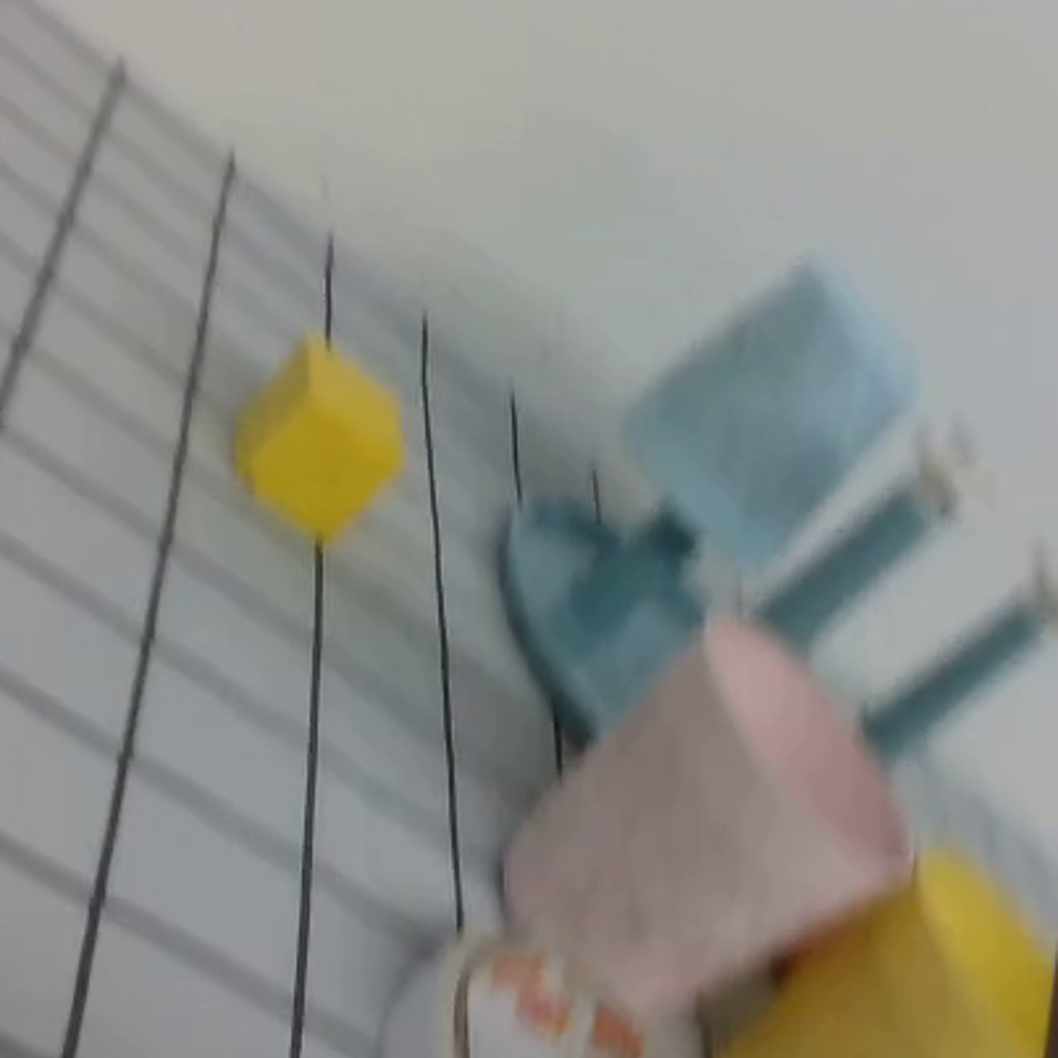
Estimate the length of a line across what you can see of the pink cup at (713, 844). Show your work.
Physical span ≈ 7.2 cm
Opposite edges: (603, 740), (810, 934)
Span in pixels = √((810 − 603)² + (934 − 740)²) = 284 px
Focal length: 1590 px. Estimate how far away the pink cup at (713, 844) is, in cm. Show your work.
Depth = focal length × physical span / span in pixels = 1590 × 7.2 / 284 = 40.3 cm
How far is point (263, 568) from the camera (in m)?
0.444
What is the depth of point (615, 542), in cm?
67.0
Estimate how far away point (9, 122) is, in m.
0.515
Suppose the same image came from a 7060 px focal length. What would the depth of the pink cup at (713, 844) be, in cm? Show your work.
Depth = focal length × physical span / span in pixels = 7060 × 7.2 / 284 = 179.0 cm
